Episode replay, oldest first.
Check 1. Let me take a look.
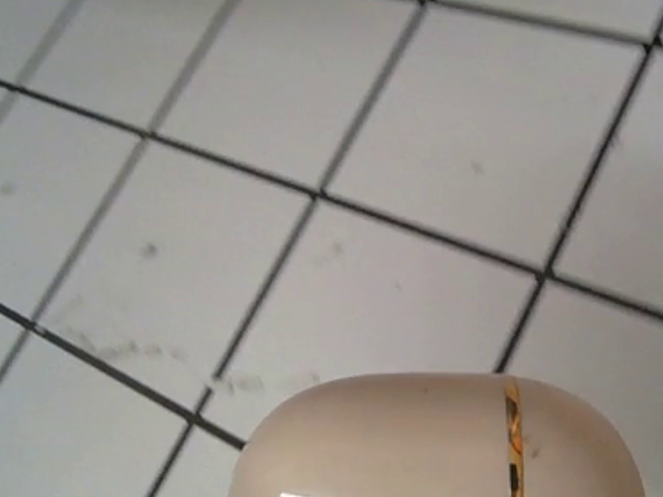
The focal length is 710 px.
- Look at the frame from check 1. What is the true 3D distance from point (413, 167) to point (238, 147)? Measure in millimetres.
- 84 mm
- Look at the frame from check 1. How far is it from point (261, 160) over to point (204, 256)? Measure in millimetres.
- 48 mm
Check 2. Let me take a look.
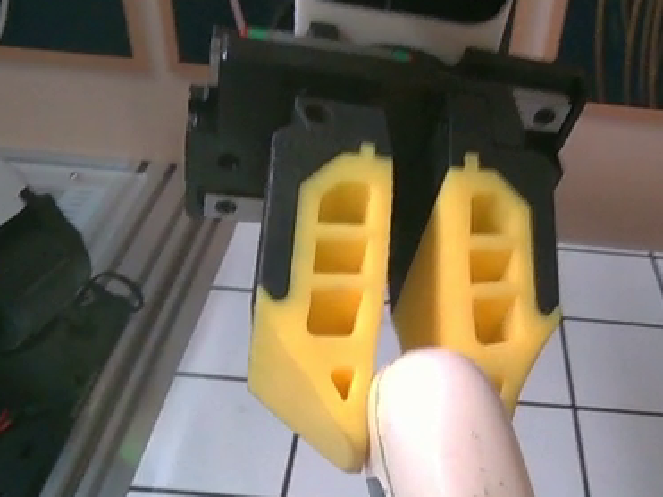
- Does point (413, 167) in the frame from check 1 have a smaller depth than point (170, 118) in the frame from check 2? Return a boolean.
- True
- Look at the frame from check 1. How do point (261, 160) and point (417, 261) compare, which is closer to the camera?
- Point (417, 261)
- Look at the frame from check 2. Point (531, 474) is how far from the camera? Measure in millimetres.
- 458 mm
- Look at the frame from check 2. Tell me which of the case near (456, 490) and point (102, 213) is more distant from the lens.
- Point (102, 213)
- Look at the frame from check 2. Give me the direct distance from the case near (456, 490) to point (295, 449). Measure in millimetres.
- 389 mm
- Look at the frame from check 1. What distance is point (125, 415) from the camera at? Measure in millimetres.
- 284 mm
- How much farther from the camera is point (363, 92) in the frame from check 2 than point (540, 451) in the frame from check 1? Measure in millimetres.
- 106 mm
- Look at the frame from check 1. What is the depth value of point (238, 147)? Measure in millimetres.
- 320 mm
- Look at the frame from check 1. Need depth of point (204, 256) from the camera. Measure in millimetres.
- 302 mm
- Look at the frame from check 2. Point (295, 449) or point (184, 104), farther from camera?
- Point (184, 104)
